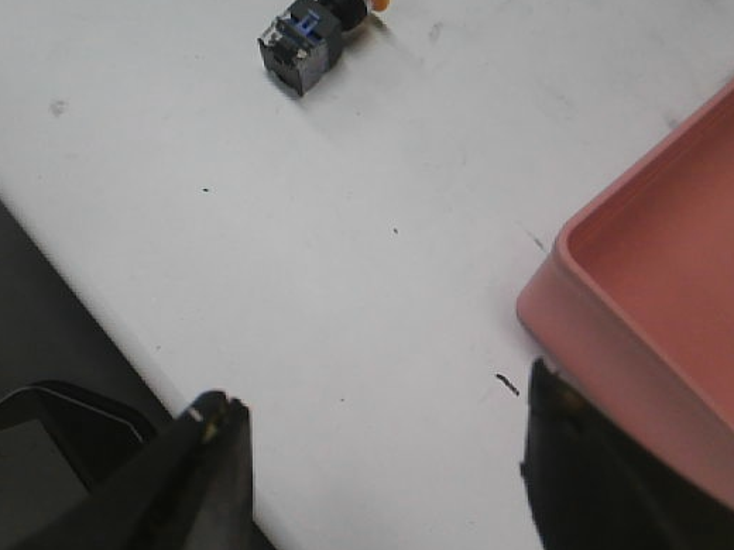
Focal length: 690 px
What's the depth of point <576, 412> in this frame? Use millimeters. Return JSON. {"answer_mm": 99}
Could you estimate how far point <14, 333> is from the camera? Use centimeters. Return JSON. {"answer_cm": 106.2}
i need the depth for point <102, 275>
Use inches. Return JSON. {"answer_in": 14.2}
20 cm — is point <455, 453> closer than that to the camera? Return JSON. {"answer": false}
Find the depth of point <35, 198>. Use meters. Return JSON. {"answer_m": 0.370}
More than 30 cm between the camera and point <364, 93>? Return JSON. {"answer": true}
